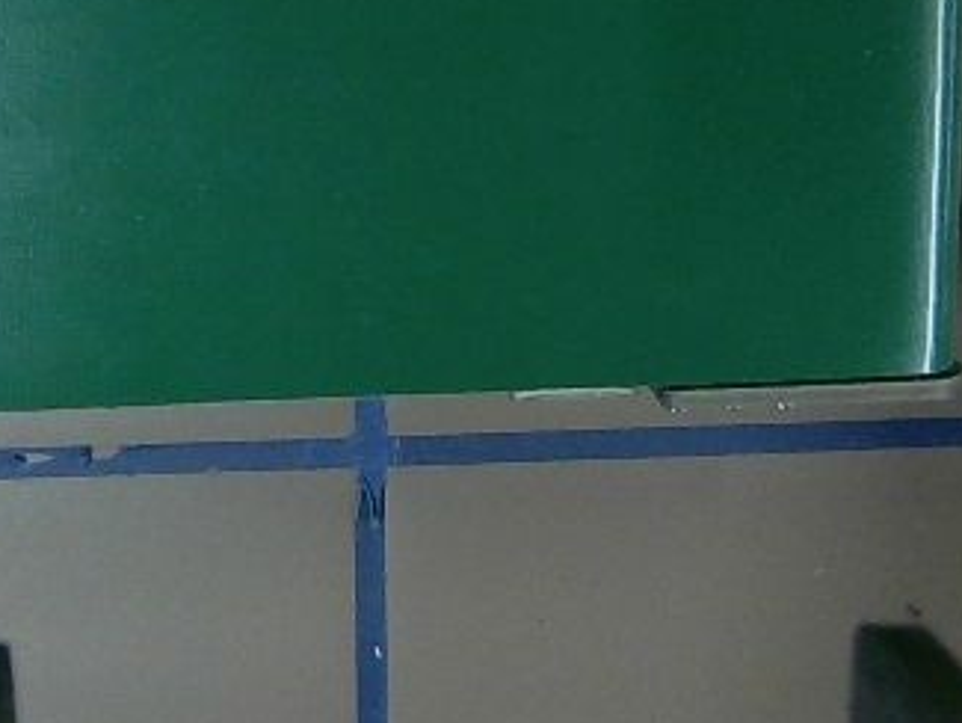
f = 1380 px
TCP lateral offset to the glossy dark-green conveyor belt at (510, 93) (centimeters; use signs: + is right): +3.4
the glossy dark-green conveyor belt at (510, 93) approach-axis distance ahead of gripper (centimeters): 19.0
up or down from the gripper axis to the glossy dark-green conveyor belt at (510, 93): up
